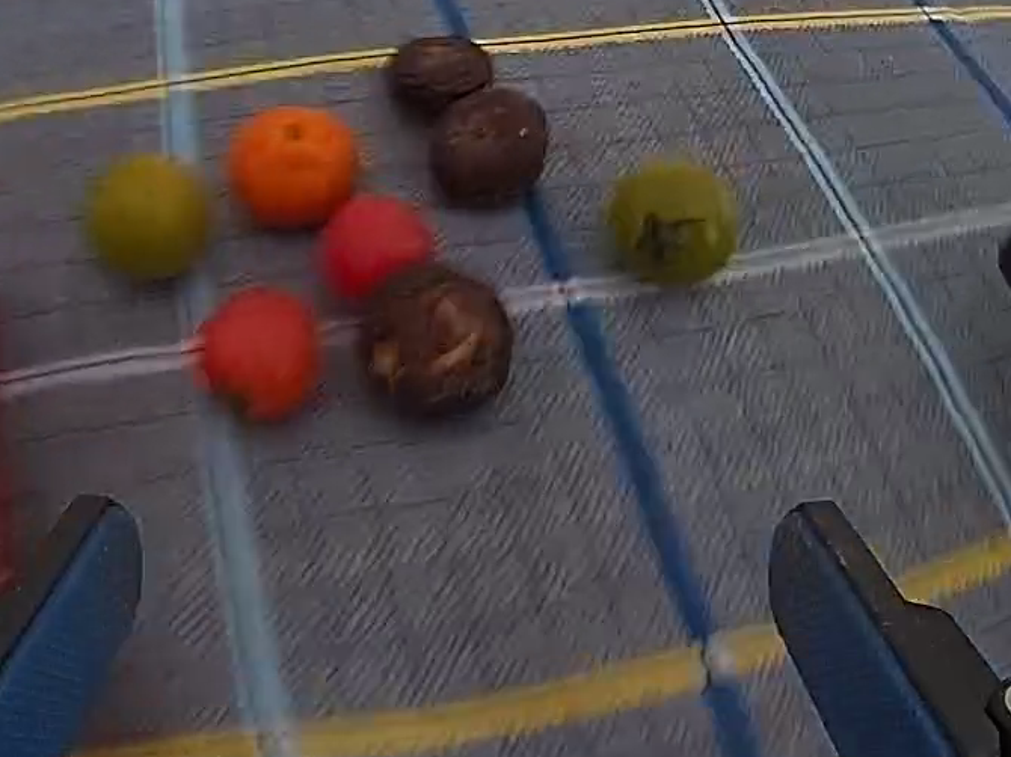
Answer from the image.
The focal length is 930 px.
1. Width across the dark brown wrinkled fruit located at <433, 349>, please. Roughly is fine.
About 4 centimeters
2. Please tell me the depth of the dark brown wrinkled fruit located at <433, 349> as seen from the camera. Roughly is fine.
About 22 centimeters
